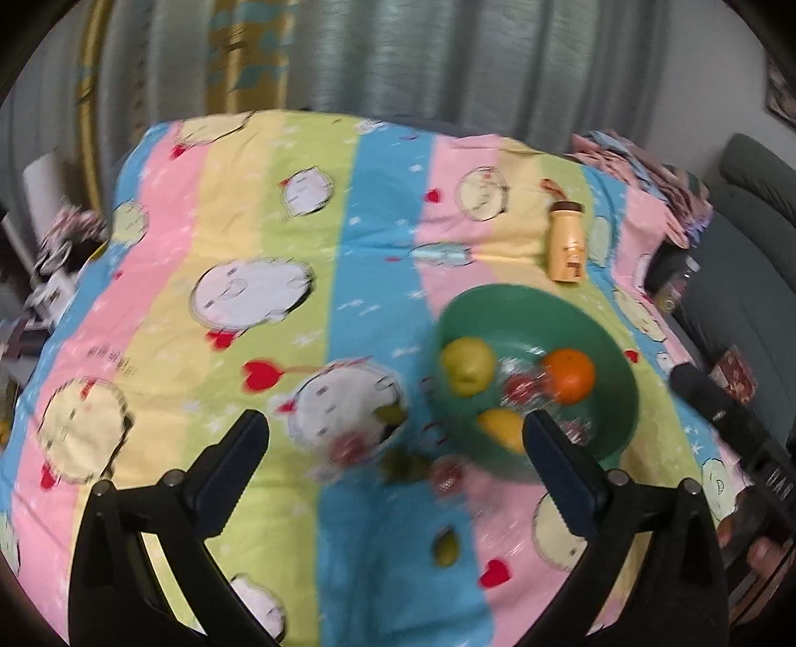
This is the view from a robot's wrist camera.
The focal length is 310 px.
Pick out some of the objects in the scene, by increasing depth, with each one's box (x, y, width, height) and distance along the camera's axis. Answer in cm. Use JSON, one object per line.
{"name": "small green fruit", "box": [433, 527, 27, 41], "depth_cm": 17.6}
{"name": "red wrapped candy", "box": [429, 456, 35, 42], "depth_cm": 20.9}
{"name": "red wrapped candy", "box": [329, 431, 43, 37], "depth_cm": 21.3}
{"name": "small green fruit", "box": [380, 445, 30, 40], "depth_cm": 21.8}
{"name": "yellow lemon", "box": [477, 408, 49, 46], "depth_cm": 21.8}
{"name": "small green fruit", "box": [407, 454, 25, 29], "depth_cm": 22.1}
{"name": "red wrapped candy", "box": [560, 418, 33, 27], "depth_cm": 23.0}
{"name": "small green fruit", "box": [374, 403, 34, 25], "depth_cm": 25.6}
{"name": "yellow lemon", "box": [441, 337, 56, 61], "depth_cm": 25.9}
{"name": "orange fruit", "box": [541, 348, 55, 58], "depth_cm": 26.3}
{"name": "red wrapped candy", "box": [502, 367, 50, 42], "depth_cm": 26.7}
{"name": "green bowl", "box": [433, 284, 206, 197], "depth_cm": 32.4}
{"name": "orange bottle", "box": [548, 201, 38, 81], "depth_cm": 44.2}

